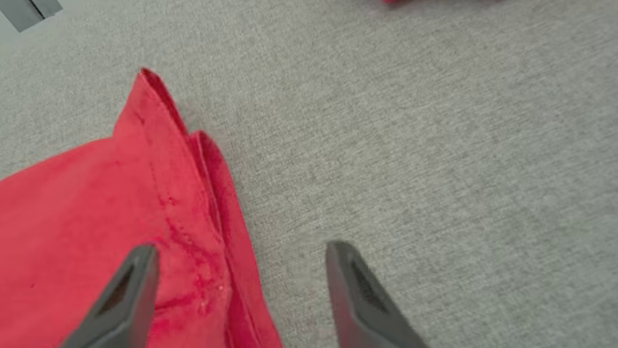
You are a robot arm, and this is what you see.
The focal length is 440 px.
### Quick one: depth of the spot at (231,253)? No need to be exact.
6 in.

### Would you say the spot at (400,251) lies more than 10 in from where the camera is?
No.

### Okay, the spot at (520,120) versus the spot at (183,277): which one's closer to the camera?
The spot at (183,277).

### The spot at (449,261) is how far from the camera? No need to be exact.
6 in.

